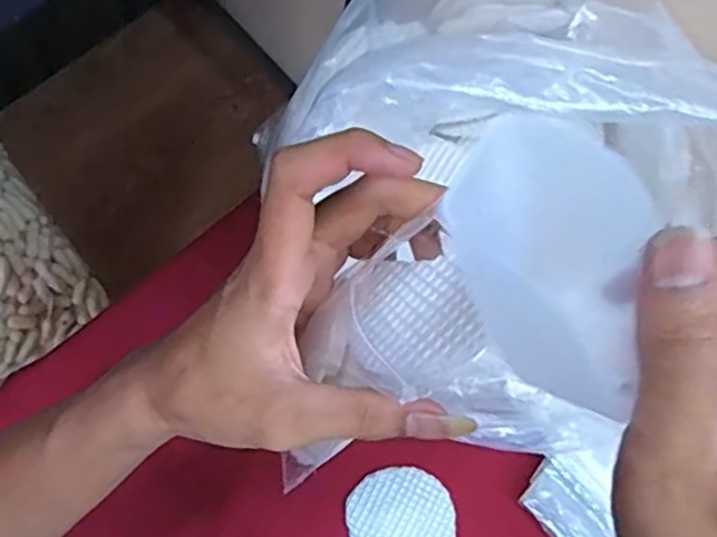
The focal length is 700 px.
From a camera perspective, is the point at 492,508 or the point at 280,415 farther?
the point at 492,508

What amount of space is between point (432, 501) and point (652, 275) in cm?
37.3

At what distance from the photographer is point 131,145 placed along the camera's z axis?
81.9 cm

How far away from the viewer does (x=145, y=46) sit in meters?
0.856

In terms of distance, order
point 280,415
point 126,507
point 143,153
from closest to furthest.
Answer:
point 280,415 < point 126,507 < point 143,153

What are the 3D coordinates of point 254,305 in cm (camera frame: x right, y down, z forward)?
(-3.8, 1.4, 24.7)

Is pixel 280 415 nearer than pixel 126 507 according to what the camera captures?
Yes

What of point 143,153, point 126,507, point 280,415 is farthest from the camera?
point 143,153

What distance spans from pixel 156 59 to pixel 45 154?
0.182 meters

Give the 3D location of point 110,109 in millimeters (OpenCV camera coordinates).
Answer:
(-299, -189, 827)

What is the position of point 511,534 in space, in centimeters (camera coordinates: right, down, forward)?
(10.9, 19.5, 51.9)

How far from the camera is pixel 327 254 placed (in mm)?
272

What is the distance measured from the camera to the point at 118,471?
0.303m

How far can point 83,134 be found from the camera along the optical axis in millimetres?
807

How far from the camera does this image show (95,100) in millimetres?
824

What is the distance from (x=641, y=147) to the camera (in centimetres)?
45.1

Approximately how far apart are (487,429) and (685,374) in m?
0.230

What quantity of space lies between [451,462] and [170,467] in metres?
0.211

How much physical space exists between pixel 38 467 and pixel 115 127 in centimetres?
60.7

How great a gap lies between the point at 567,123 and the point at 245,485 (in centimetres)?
32.3

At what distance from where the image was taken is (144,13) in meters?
0.850

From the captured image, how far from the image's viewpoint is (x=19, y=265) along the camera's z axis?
2.012 ft
